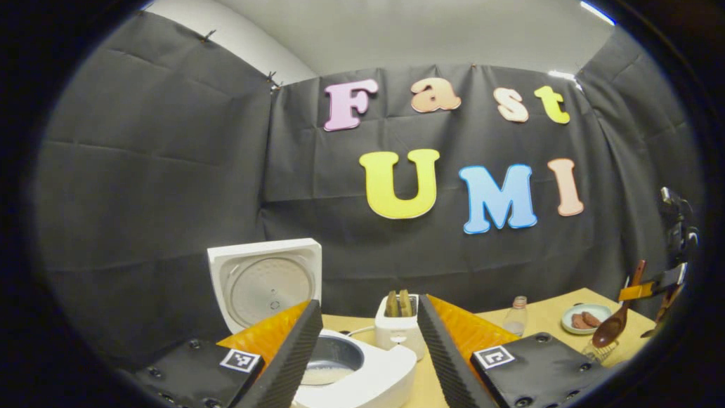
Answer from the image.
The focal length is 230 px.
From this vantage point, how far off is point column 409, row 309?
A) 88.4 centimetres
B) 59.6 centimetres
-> B
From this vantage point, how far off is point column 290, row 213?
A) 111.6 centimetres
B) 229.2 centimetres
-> A
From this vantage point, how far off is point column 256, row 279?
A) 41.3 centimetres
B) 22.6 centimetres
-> A
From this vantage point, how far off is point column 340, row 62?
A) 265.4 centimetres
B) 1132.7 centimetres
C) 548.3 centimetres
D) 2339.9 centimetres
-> A
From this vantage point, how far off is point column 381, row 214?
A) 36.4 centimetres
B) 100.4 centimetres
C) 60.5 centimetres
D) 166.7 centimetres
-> B
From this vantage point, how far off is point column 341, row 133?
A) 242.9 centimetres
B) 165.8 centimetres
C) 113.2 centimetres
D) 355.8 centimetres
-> C
